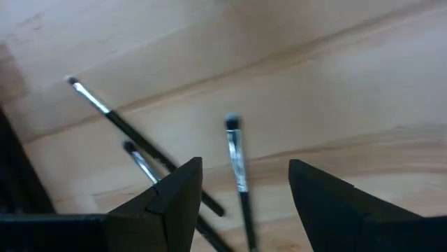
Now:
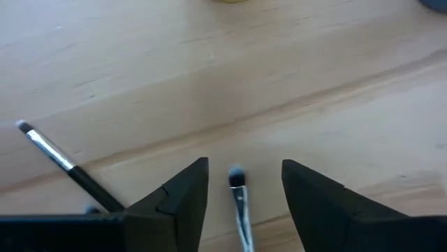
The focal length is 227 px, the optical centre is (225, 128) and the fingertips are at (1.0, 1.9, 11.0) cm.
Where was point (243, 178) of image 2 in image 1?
[238, 122]
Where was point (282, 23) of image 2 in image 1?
out of view
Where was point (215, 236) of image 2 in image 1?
[214, 167]
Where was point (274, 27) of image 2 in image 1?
out of view
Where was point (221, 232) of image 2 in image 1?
[220, 164]
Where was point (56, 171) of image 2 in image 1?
[97, 114]
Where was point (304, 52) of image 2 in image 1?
out of view
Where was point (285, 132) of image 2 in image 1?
[280, 82]
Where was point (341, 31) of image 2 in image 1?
out of view
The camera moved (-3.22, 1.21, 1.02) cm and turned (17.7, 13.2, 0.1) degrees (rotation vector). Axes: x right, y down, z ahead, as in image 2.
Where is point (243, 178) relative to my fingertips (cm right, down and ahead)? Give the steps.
Match in image 1: (238, 122)
Lens distortion: small
Without the rotation = (238, 122) rotated by (-17.7, -13.2, -0.1) degrees = (184, 195)
Disparity in x = 184 - 243 = -59 px
Pixels from centre = 184 - 225 = -41 px
Depth = (focal length * move right - pixels from centre * move ahead) / disparity = (227 * (-3.22) - (-41) * 1.02) / (-59) = (-730.94 - (-41.82)) / (-59) = -689.12 / (-59) = 11.7 cm
Right of the camera = (x - centre x) * depth / focal length = (243 - 225) * 11.7 / 227 = 0.9 cm
Down from the camera = (y - centre y) * depth / focal length = (178 - 128) * 11.7 / 227 = 2.6 cm
Offset = (right, down, depth) - fingertips = (0.9, 2.6, 11.7) - (1.0, 1.9, 11.0) = (-0.1, 0.7, 0.7) cm
Between the fingers? yes
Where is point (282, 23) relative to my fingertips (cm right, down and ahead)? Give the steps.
Match in image 1: out of view, so can't triangulate
Depth by eye: about 12.4 cm
Right of the camera = (x - centre x) * depth / focal length = (282 - 225) * 12.4 / 227 = 3.1 cm
Down from the camera = (y - centre y) * depth / focal length = (23 - 128) * 12.4 / 227 = -5.7 cm
Offset = (right, down, depth) - fingertips = (3.1, -5.7, 12.4) - (1.0, 1.9, 11.0) = (2.1, -7.6, 1.4) cm
Between the fingers? no
